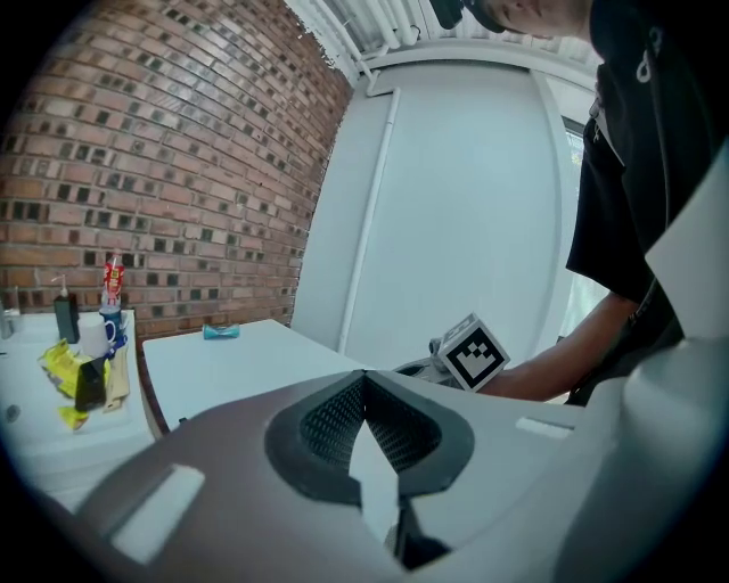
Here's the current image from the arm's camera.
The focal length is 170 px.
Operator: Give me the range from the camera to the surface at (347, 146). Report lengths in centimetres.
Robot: 91.2 cm
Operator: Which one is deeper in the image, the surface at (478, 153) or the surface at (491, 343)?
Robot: the surface at (478, 153)
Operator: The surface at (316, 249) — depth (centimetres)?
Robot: 100.5 cm
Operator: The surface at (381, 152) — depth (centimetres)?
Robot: 80.6 cm
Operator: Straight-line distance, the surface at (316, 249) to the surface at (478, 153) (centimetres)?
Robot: 103.5 cm
